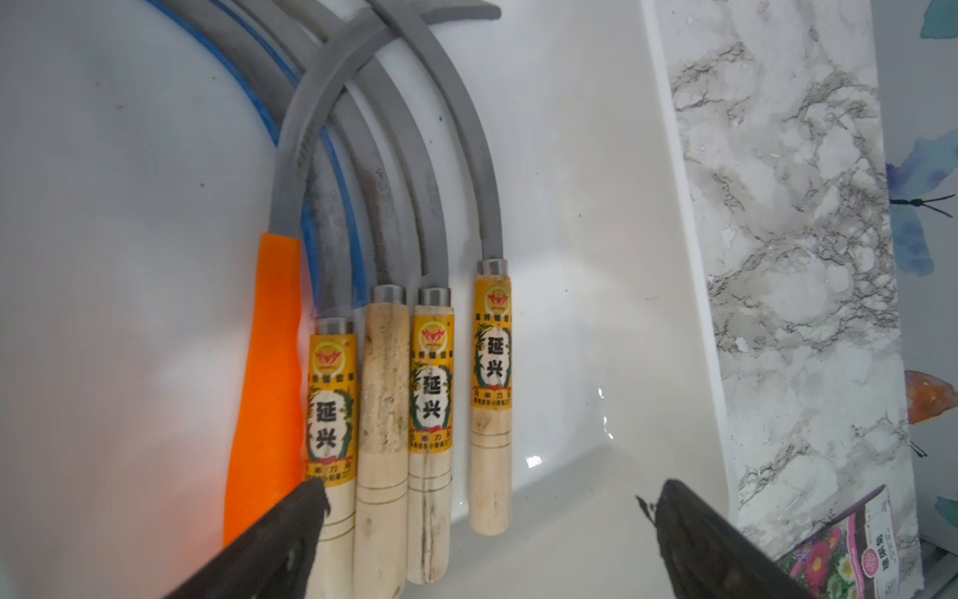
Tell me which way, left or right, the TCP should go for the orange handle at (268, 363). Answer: left
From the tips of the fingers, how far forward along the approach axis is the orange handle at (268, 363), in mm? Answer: 58 millimeters
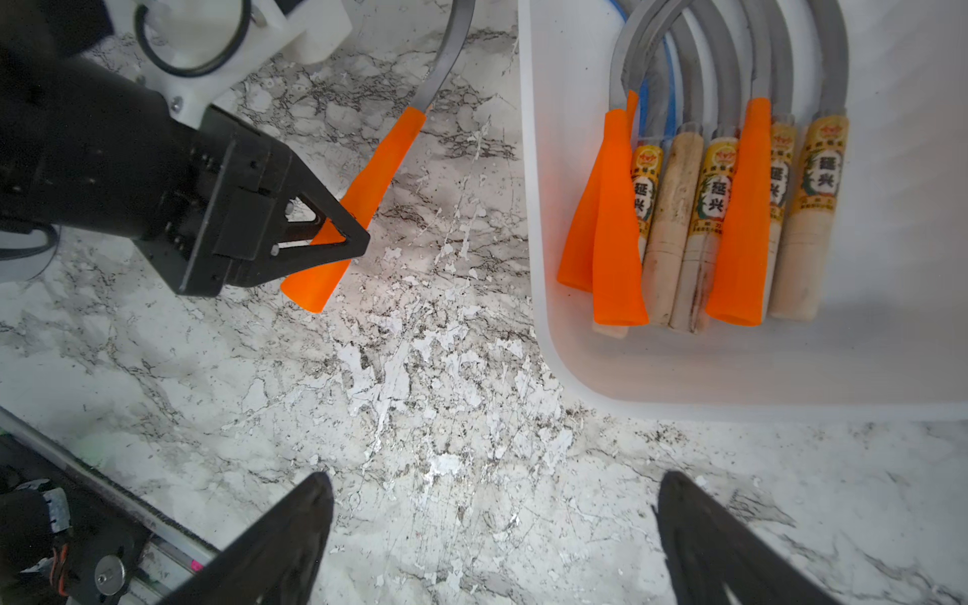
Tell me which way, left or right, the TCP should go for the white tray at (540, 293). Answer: right
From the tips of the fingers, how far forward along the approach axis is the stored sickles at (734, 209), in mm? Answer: 158 millimeters
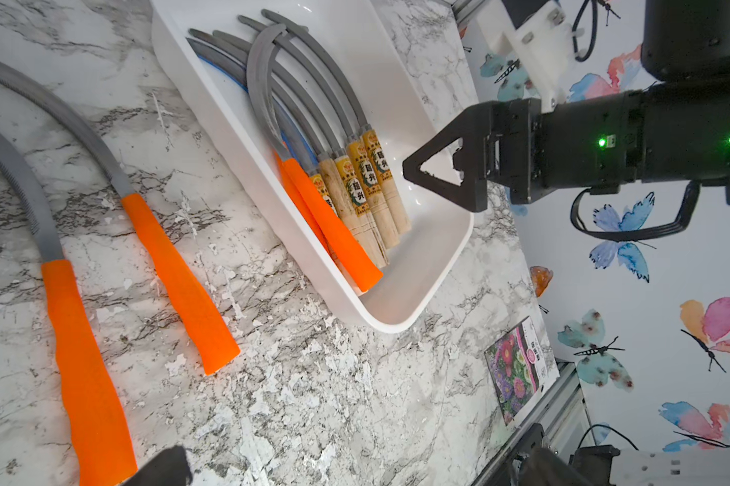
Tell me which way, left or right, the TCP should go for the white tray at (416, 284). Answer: right
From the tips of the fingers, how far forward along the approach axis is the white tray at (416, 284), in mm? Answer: 273 millimeters
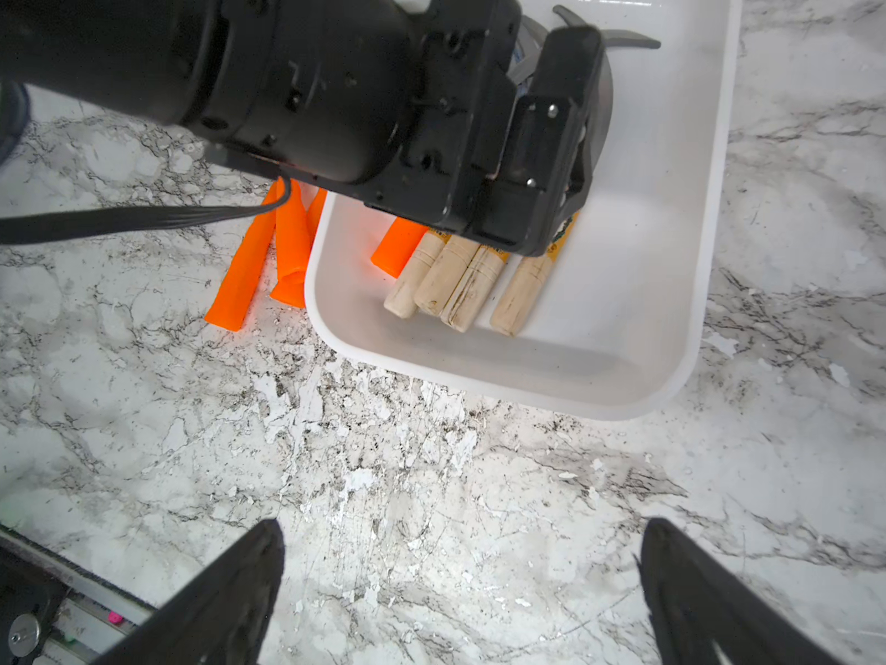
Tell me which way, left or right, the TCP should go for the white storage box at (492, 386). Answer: right
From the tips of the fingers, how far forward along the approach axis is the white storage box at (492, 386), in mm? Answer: 128 millimeters
